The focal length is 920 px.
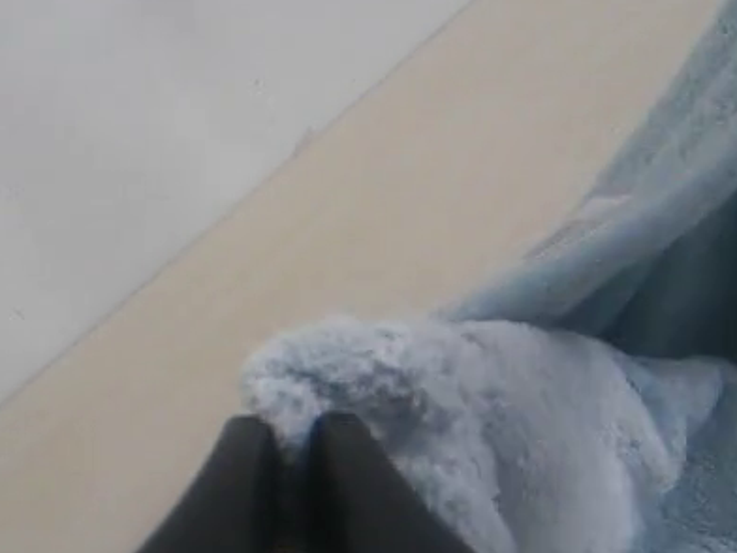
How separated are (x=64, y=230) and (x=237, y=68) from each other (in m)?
0.150

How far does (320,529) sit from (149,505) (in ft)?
1.415

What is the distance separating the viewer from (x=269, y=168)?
640mm

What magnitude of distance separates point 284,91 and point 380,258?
142mm

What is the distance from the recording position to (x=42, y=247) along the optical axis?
0.556m

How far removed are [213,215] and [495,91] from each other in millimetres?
206

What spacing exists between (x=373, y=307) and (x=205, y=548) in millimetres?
459

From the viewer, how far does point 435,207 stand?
1.884 feet

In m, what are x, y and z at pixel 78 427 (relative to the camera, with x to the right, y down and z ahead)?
(-0.179, 0.093, 0.558)

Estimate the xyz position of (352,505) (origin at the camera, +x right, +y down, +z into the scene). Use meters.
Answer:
(-0.002, 0.022, 0.090)

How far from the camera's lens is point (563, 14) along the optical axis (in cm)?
65.1

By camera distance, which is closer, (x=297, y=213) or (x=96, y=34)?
(x=96, y=34)

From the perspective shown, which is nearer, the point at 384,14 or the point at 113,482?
the point at 113,482

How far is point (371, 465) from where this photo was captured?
0.100 metres

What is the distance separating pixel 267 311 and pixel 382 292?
75 millimetres

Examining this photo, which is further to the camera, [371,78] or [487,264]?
[371,78]

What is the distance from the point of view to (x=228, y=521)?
0.283 feet

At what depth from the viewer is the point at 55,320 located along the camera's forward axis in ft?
1.920

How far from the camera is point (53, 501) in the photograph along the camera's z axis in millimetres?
528

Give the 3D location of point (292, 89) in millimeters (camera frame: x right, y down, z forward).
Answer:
(-52, -126, 623)

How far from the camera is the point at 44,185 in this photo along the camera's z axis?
0.539m
